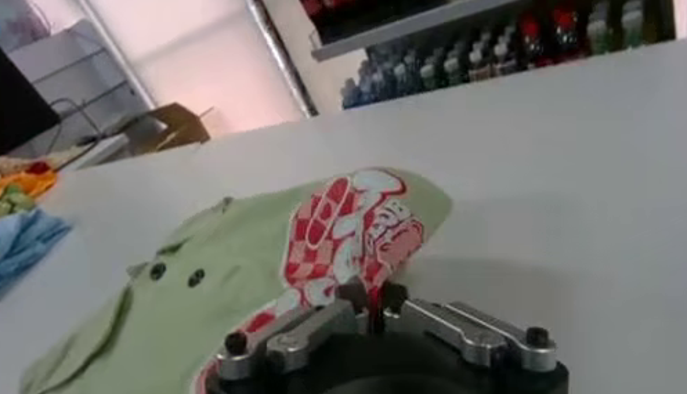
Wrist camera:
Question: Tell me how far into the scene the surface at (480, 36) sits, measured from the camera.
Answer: approx. 130 cm

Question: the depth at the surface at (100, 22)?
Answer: approx. 279 cm

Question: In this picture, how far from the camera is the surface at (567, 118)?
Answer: approx. 34 cm

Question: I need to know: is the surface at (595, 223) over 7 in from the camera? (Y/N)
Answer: Y

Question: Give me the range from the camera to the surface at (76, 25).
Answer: approx. 284 cm

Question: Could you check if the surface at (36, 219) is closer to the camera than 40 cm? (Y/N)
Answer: N

